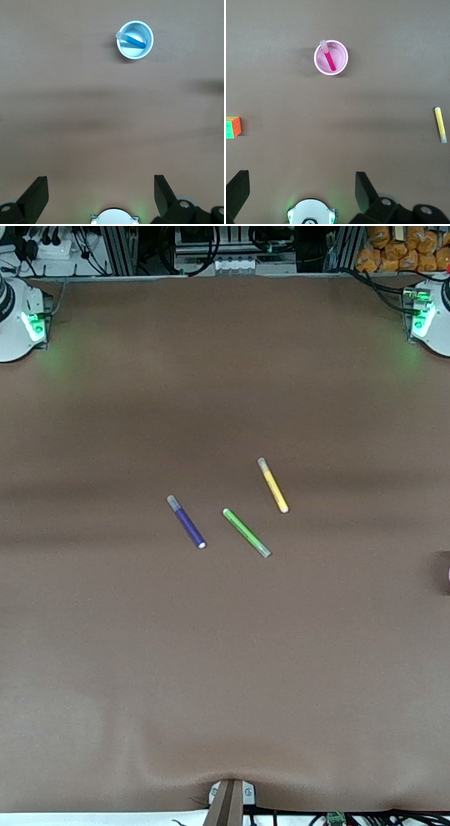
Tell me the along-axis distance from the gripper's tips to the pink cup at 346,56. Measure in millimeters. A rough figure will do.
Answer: Approximately 332 mm
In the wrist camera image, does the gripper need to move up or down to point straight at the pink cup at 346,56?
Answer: Up
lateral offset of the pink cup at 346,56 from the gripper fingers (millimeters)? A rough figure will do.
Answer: 96 mm to the right
